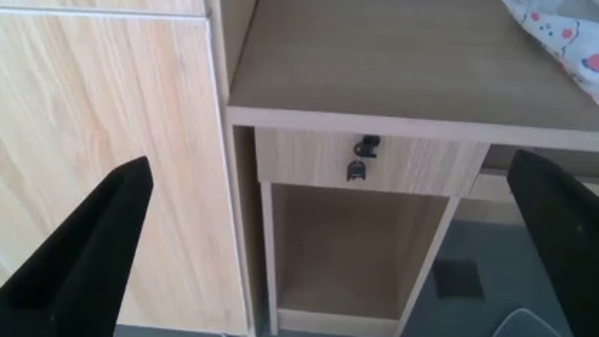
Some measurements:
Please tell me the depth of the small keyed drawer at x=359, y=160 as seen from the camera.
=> 23.5 inches.
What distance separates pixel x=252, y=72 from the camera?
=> 23.5 inches.
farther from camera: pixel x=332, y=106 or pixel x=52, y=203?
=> Pixel x=52, y=203.
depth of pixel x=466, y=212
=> 49.5 inches.
